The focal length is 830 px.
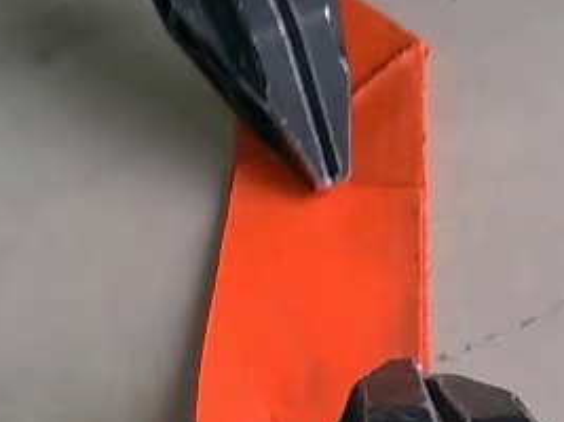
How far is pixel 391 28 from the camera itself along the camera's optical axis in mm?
178

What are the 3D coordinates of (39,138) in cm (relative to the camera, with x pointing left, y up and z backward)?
(4.7, 1.4, -17.1)

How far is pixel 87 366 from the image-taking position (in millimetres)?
142

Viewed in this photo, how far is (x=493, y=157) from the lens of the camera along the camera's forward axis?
16.2 centimetres

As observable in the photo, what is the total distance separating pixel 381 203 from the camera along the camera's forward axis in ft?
0.51

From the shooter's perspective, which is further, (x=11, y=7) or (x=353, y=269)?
(x=11, y=7)

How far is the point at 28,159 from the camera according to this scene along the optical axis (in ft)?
0.55

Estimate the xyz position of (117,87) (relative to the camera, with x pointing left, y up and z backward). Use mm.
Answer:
(33, 25, -177)

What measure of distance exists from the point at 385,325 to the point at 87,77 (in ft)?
0.27

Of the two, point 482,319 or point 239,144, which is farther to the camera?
point 239,144

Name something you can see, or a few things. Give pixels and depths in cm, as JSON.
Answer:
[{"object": "strip", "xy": [311, 319], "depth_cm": 14.3}]

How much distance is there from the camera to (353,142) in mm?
164

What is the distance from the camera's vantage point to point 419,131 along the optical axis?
0.541 feet

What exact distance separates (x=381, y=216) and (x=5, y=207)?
0.230 ft

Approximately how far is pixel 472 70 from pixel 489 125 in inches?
0.58

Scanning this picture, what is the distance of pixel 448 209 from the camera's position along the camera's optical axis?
15.6 cm

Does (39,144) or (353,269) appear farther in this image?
(39,144)

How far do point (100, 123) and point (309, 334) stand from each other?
0.06m
